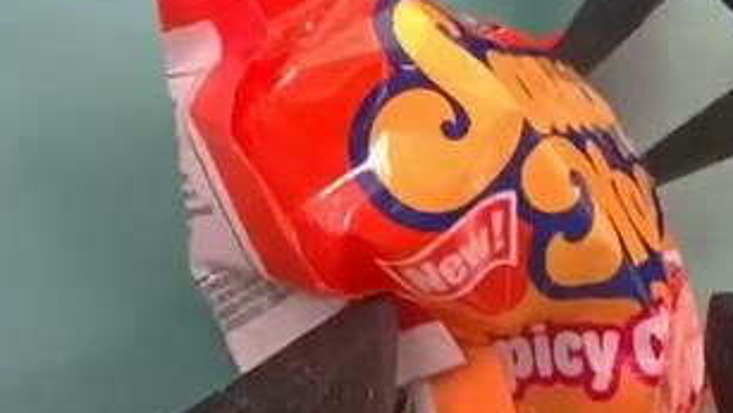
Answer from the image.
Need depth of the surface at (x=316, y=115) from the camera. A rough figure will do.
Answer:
That's 10 centimetres.
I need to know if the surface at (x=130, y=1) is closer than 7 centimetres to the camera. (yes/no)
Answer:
no
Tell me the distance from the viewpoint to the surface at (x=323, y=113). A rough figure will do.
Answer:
I'd say 10 centimetres.
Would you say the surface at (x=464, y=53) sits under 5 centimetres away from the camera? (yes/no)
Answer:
no
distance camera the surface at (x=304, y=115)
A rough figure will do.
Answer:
Around 10 centimetres.
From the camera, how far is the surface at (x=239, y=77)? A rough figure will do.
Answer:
It's roughly 10 centimetres from the lens.
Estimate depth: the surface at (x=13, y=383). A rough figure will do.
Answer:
The depth is 11 centimetres.
